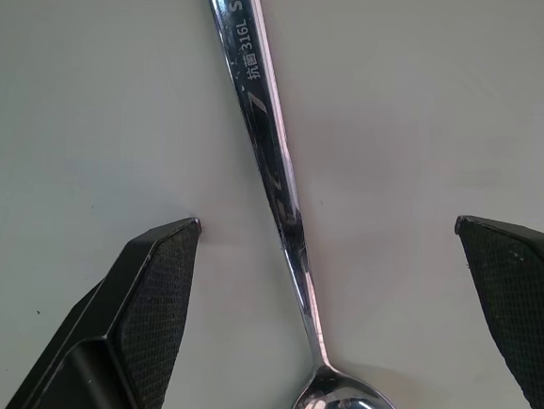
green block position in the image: Not in this picture
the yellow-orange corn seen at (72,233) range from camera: Can't see any yellow-orange corn
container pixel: Can't see any container
can see the shiny metal spoon: 1
